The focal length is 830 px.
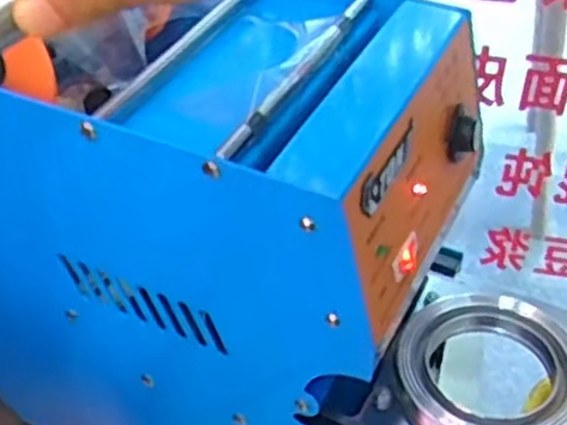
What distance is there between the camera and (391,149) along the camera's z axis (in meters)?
0.441

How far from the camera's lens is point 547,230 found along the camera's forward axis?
3.275 ft

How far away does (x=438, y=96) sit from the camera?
19.73 inches

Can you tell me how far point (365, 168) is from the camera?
0.421m

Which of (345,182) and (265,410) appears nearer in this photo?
(345,182)

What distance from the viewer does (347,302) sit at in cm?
43.4

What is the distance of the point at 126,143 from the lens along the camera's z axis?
44.1cm

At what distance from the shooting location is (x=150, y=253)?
19.59 inches

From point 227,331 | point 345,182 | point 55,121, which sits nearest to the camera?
point 345,182

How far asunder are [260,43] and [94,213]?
0.486ft

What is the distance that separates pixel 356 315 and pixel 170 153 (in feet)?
0.422

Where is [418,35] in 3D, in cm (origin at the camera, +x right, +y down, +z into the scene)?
(7.9, -10.2, 49.0)

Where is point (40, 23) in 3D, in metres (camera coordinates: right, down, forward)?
(-0.066, -0.051, 0.235)

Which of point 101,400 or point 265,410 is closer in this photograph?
point 265,410

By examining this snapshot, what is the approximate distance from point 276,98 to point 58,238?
174mm

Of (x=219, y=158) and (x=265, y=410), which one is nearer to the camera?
(x=219, y=158)

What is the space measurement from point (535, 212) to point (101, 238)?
0.617 meters

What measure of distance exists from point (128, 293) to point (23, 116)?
0.417 feet

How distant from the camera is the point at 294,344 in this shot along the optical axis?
0.478 meters

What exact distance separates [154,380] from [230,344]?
9.6cm

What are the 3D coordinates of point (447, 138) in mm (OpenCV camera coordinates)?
(102, -45, 516)

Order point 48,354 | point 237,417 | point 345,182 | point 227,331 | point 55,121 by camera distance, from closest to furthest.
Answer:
1. point 345,182
2. point 55,121
3. point 227,331
4. point 237,417
5. point 48,354

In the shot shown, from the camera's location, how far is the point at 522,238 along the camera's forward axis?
100.3 cm
